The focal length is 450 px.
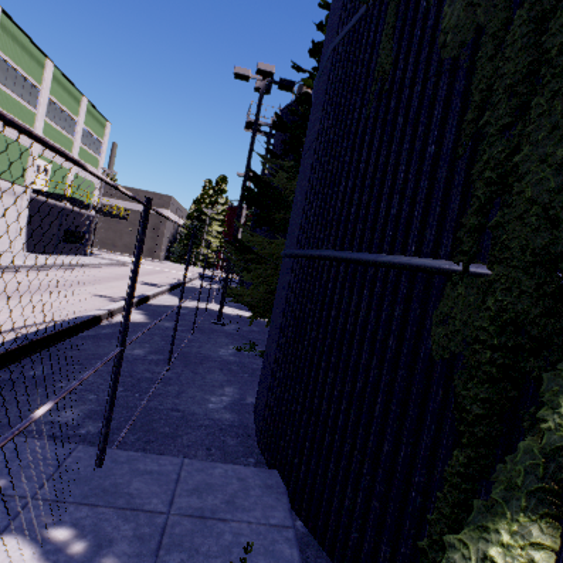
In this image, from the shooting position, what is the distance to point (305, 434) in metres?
5.17

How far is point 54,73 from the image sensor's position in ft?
122

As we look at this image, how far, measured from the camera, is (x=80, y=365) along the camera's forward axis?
9780 mm

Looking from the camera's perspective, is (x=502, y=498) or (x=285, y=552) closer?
(x=502, y=498)

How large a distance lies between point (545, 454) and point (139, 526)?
3553 millimetres

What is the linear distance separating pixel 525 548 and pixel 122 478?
13.8 feet

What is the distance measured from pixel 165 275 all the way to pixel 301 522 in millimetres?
40673

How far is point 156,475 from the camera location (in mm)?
5124

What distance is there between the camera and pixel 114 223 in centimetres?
7568

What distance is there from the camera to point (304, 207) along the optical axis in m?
6.67

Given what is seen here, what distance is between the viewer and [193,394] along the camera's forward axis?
8713 millimetres

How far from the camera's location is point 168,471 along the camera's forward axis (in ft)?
17.3

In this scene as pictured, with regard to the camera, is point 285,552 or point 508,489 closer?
point 508,489

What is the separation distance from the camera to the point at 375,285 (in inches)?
174

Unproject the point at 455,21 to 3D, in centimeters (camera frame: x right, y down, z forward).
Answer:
(153, -227, 391)

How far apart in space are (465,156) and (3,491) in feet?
16.8

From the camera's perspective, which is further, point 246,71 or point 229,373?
point 246,71

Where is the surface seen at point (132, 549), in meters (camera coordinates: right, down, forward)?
(-1.24, 2.23, 3.84)

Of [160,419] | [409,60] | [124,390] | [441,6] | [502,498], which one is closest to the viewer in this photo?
[502,498]

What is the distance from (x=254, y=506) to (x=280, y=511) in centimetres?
28

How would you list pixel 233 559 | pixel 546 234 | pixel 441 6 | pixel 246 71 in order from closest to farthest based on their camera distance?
pixel 546 234, pixel 233 559, pixel 441 6, pixel 246 71

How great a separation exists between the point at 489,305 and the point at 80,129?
47.9m

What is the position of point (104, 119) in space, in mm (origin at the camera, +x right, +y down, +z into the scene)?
(-19305, -17710, 50501)
